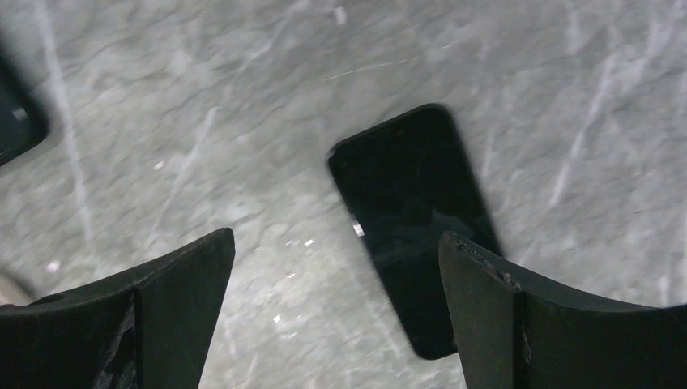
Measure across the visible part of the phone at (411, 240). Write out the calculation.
Physical size ≈ 7.1 cm
Opposite edges: (371, 257), (486, 209)
Size in the image = sqrt((486 - 371)^2 + (257 - 209)^2) = 125 px
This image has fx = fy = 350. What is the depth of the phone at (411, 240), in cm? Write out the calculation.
Distance = focal length * physical size / size in the image = 350 * 7.1 / 125 = 19.9 cm
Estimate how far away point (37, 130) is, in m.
0.189
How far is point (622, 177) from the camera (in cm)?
19.5
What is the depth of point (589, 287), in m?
0.211
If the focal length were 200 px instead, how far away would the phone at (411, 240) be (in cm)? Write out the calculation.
Distance = focal length * physical size / size in the image = 200 * 7.1 / 125 = 11.4 cm
